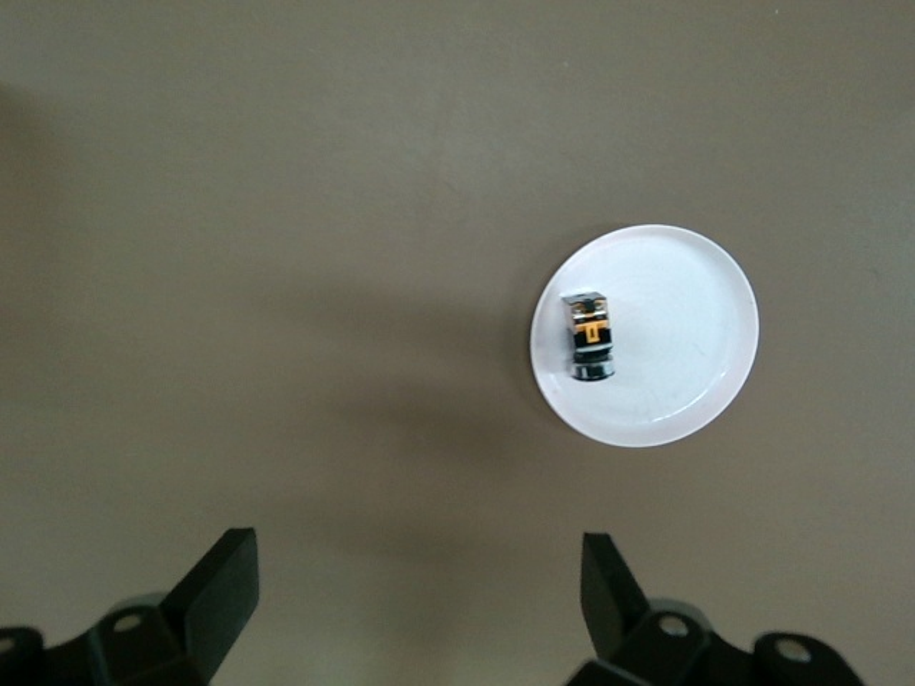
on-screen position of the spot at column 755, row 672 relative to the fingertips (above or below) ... below
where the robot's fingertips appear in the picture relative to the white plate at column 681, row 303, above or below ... below
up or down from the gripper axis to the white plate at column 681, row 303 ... up
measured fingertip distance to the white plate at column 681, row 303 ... 14.3 inches
